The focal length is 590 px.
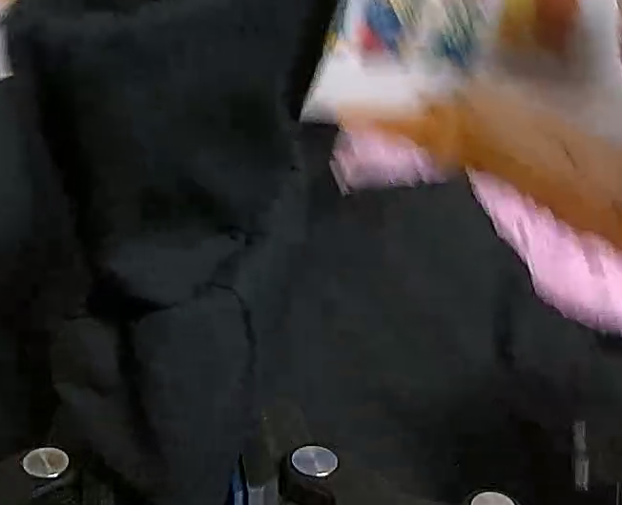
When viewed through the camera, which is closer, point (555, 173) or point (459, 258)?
point (459, 258)

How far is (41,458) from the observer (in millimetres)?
73

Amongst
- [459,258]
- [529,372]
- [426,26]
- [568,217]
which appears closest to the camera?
[529,372]

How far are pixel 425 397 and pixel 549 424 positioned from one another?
8.5 cm

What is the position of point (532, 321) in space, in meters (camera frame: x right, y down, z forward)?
(0.161, 0.051, 0.401)

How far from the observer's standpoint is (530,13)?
3.110ft

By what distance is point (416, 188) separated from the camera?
1.711 ft

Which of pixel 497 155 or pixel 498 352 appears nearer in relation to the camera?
pixel 498 352

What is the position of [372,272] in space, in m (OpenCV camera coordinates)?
(0.045, 0.015, 0.427)

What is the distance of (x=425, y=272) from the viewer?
44.6 cm

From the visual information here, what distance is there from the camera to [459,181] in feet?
1.750

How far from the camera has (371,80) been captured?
85.8 centimetres

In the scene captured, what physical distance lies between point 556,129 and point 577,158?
0.060 metres

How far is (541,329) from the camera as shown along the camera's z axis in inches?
15.58

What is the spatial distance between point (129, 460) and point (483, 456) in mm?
273

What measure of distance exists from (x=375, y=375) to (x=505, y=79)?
2.651 feet

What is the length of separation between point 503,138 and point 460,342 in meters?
0.561

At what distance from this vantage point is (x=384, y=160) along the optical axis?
2.226ft

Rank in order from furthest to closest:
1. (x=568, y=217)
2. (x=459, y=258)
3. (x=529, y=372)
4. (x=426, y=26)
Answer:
(x=426, y=26), (x=568, y=217), (x=459, y=258), (x=529, y=372)

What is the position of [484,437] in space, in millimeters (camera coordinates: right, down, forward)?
(102, 105, 315)

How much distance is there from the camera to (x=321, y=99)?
2.735 feet

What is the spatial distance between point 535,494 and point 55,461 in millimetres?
290

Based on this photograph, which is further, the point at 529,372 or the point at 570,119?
the point at 570,119
